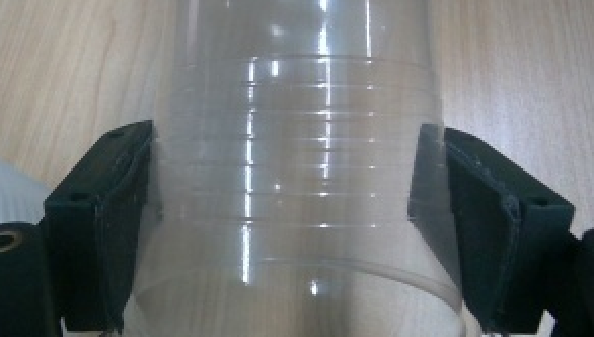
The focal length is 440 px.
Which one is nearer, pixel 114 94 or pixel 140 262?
pixel 140 262

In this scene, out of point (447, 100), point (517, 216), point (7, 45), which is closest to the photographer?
point (517, 216)

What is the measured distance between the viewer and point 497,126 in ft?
0.594

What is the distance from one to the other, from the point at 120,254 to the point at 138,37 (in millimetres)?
157

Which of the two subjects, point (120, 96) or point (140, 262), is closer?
point (140, 262)

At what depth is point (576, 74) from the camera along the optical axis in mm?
188

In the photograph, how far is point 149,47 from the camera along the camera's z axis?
7.95 inches

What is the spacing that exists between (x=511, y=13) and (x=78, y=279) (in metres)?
0.202

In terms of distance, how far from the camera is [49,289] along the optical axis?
57 mm

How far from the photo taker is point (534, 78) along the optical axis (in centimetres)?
18.8

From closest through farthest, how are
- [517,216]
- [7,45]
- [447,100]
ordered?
[517,216] < [447,100] < [7,45]

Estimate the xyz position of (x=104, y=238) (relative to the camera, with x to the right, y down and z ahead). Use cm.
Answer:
(-3.1, 1.1, 6.9)

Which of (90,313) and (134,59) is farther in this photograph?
(134,59)

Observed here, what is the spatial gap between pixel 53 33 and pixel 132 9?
4.3cm

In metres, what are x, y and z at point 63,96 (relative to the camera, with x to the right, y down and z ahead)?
(-0.110, -0.034, 0.195)

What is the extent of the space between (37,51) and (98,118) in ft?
0.184

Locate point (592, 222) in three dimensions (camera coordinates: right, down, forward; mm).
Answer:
(103, 18, 168)

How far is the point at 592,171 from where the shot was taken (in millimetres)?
174

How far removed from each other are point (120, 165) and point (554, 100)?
173mm

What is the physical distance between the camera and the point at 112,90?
0.195m

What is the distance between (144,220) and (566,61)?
183 millimetres

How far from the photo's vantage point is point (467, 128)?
0.594 feet

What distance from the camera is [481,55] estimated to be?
0.193m
